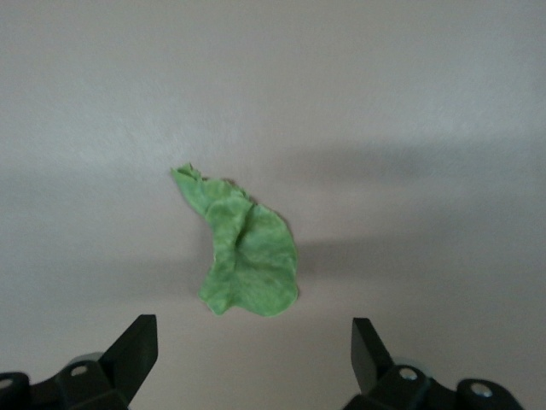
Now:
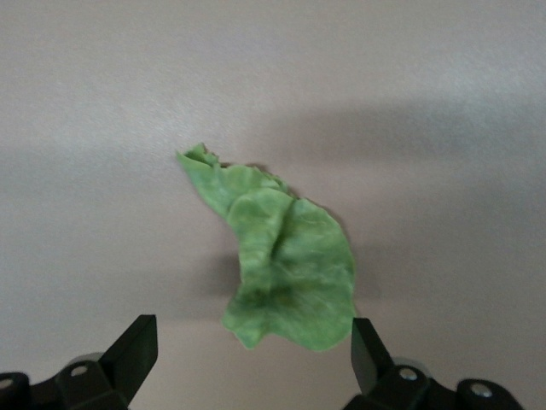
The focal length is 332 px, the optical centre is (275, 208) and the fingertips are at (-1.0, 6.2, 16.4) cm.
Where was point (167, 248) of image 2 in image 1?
[158, 238]
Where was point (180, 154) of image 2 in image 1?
[173, 169]
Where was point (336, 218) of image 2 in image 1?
[283, 219]
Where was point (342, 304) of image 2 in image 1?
[287, 282]
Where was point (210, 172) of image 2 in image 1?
[194, 183]
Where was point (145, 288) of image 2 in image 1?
[138, 269]
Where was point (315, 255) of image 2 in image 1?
[267, 245]
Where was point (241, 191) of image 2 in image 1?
[216, 197]
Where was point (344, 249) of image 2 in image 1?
[288, 242]
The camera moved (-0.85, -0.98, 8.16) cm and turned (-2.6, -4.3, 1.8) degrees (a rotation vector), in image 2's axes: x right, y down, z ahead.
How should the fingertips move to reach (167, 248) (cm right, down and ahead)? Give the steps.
In image 1: (158, 238)
Lens distortion: small
With the camera's turn undone = (158, 238) rotated by (2.6, 4.3, -1.8) degrees = (186, 226)
Parallax in y = 226 - 248 = -22 px
Pixels from centre = 226 - 208 = 18 px
Depth = (focal length * move down - pixels from centre * move ahead) / parallax = (332 * (-0.98) - 18 * 8.16) / (-22) = (-325.36 - 146.88) / (-22) = -472.24 / (-22) = 21.5 cm
Right of the camera = (x - centre x) * depth / focal length = (167 - 275) * 21.5 / 332 = -7.0 cm
Down from the camera = (y - centre y) * depth / focal length = (248 - 208) * 21.5 / 332 = 2.6 cm
Offset = (right, down, depth) - fingertips = (-7.0, 2.6, 21.5) - (-1.0, 6.2, 16.4) = (-6.0, -3.6, 5.1) cm
If I closed now, would that point be between the fingertips? no
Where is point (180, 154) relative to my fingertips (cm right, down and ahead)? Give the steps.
In image 1: (173, 169)
Lens distortion: small
With the camera's turn undone = (173, 169) rotated by (2.6, 4.3, -1.8) degrees = (198, 157)
Parallax in x = 198 - 180 = 18 px
Pixels from centre = 198 - 275 = -77 px
Depth = (focal length * move right - pixels from centre * move ahead) / parallax = (332 * (-0.85) - (-77) * 8.16) / 18 = (-282.2 - (-628.32)) / 18 = 346.12 / 18 = 19.2 cm
Right of the camera = (x - centre x) * depth / focal length = (180 - 275) * 19.2 / 332 = -5.5 cm
Down from the camera = (y - centre y) * depth / focal length = (154 - 208) * 19.2 / 332 = -3.1 cm
Offset = (right, down, depth) - fingertips = (-5.5, -3.1, 19.2) - (-1.0, 6.2, 16.4) = (-4.5, -9.3, 2.8) cm
If I closed now, would that point be between the fingertips? no
